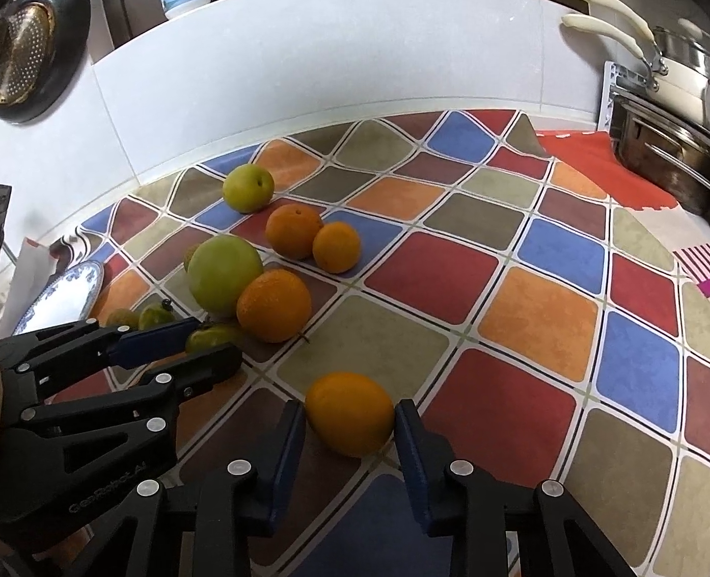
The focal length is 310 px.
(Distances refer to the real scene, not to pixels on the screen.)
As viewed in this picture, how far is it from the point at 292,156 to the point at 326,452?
1.017 feet

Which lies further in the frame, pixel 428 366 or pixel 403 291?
pixel 403 291

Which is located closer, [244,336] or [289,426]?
[289,426]

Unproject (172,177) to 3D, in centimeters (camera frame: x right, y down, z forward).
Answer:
(-22.2, -14.4, 32.5)

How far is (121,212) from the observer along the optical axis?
12.85 inches

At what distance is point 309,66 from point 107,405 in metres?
0.372

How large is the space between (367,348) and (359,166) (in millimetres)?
238

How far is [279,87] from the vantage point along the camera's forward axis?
1.013ft

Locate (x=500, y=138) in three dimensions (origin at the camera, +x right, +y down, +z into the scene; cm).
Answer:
(18.3, -19.5, 33.7)

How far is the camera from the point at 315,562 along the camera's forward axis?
0.286 ft

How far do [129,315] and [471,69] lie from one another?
458mm

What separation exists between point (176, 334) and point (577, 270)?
10.12 inches

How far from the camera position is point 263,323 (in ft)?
0.499

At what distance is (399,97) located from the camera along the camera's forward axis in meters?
0.340

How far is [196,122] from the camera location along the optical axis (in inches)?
12.28

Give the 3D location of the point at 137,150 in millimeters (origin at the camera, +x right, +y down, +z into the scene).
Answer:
(-278, -190, 309)

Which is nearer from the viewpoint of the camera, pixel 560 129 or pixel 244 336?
pixel 244 336

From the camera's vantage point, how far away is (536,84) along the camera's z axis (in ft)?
1.083

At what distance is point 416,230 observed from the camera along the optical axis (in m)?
0.230

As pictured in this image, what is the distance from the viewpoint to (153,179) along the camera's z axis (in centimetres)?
33.7

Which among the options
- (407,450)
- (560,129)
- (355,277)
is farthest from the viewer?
(560,129)

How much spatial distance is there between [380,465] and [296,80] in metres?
0.381

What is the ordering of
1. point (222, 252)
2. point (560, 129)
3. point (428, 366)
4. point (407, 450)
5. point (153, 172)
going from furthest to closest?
1. point (560, 129)
2. point (153, 172)
3. point (222, 252)
4. point (428, 366)
5. point (407, 450)
